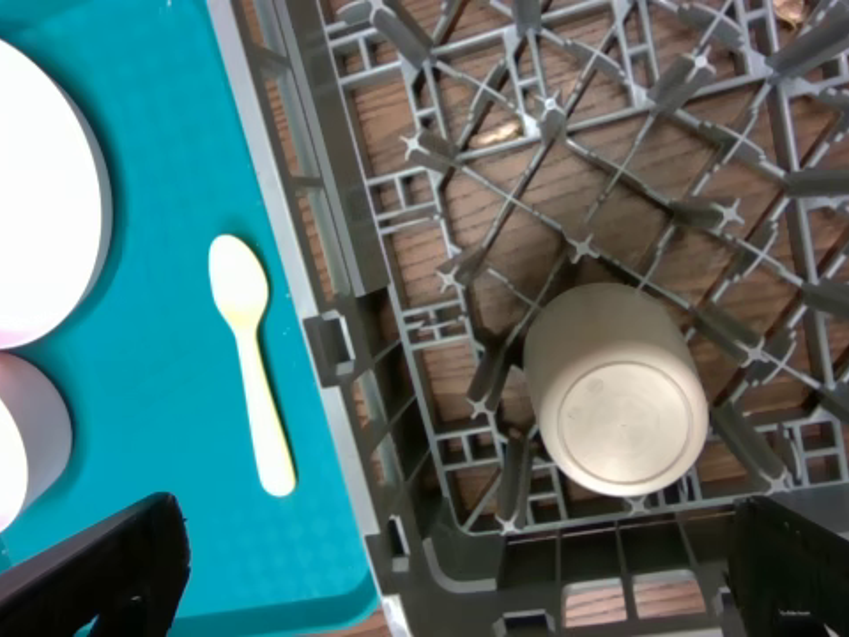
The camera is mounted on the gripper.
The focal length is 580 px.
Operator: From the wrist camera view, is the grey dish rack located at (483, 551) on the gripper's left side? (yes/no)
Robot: No
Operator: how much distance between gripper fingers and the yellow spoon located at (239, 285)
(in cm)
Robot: 26.7 cm
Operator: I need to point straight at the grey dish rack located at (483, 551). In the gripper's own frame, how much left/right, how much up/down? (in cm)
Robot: Right by 1.4 cm, down by 17.4 cm
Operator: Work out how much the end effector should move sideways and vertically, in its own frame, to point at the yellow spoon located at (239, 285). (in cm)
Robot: Left by 12.5 cm, down by 4.9 cm
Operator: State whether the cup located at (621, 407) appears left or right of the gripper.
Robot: Right
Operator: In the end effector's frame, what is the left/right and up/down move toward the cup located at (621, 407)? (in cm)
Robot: Right by 5.5 cm, down by 3.7 cm
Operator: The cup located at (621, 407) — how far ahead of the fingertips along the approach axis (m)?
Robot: 0.091 m
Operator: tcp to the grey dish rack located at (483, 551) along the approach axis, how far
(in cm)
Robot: 15.8 cm
